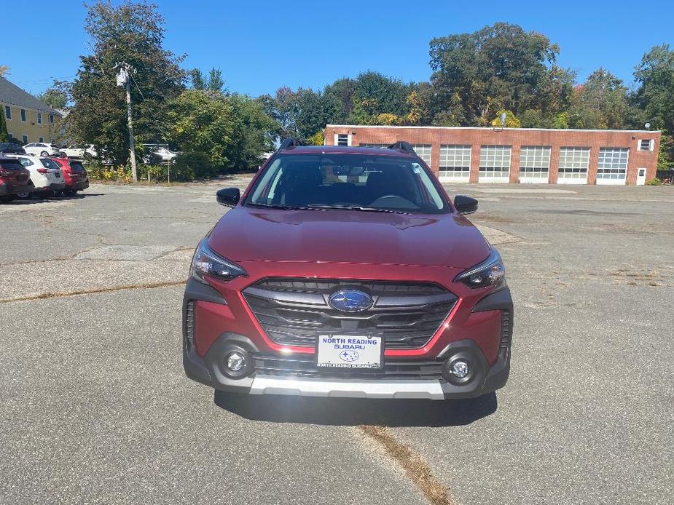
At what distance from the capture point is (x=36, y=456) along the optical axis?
2.92 m

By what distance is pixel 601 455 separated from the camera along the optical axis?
3051 mm

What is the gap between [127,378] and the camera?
3969 millimetres

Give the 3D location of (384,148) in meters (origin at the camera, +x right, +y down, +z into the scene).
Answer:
(0.48, -1.05, 5.54)

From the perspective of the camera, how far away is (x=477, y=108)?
7600 cm

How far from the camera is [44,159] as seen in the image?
1958cm

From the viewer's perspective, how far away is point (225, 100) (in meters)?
43.4

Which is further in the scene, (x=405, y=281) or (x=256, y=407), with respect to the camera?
(x=256, y=407)

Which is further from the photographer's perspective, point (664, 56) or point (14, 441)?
point (664, 56)

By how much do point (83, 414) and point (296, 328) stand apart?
5.11ft

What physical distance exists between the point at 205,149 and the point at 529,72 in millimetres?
52108

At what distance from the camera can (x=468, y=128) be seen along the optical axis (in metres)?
46.8

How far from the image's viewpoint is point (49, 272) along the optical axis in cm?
727

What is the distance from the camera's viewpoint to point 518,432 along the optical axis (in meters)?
3.31

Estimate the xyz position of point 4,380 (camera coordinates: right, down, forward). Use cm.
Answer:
(-235, 90, 389)

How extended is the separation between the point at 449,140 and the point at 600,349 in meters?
44.2

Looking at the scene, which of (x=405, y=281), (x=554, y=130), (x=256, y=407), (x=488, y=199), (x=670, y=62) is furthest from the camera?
(x=670, y=62)

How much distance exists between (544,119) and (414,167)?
2756 inches

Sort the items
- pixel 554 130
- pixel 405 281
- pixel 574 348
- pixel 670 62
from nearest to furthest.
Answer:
1. pixel 405 281
2. pixel 574 348
3. pixel 554 130
4. pixel 670 62

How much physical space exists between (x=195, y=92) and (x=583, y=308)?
34764mm

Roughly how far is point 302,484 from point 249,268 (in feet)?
3.75

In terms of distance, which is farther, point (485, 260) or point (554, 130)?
point (554, 130)

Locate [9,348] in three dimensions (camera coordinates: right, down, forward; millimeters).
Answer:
(-2671, 788, 4496)
